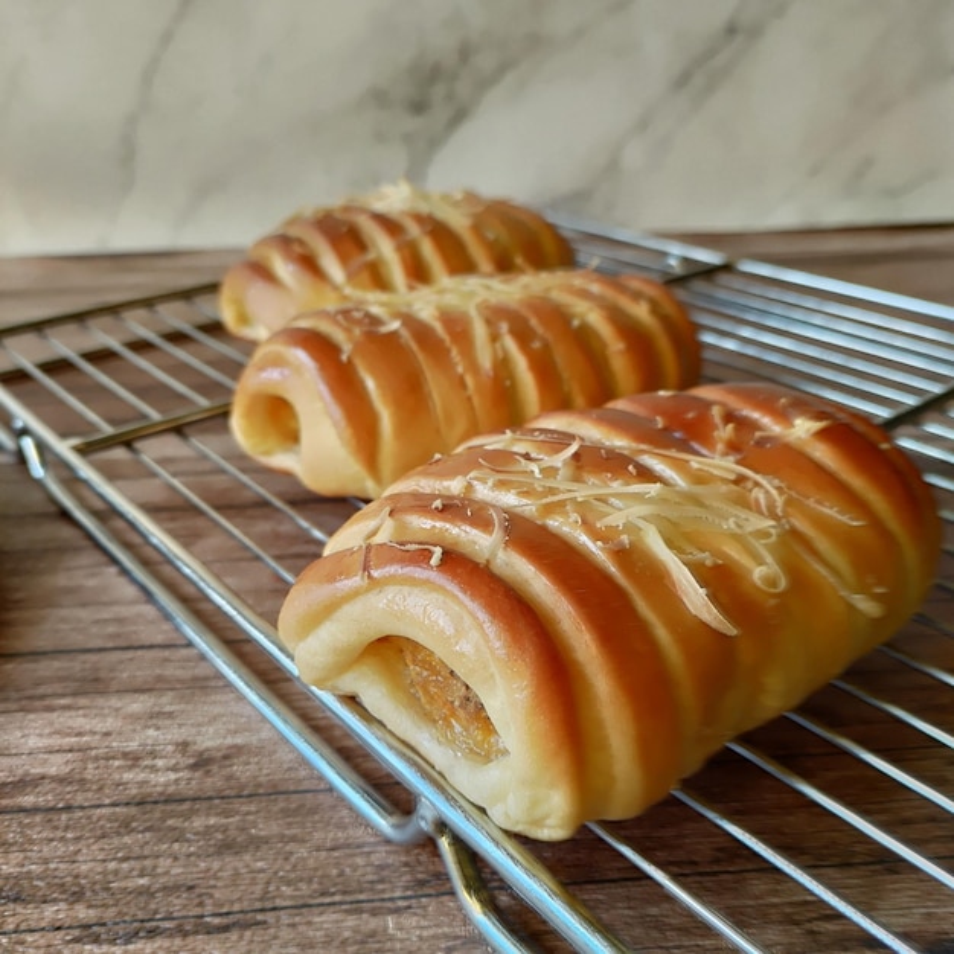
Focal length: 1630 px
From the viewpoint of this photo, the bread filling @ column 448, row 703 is 28 cm away.
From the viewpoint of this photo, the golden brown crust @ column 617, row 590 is 26 cm away.
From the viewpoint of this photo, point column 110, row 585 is 35 cm away.
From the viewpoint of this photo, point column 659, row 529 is 27 cm away.
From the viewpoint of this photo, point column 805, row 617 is 28 cm away.
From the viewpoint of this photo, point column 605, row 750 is 26 cm away.
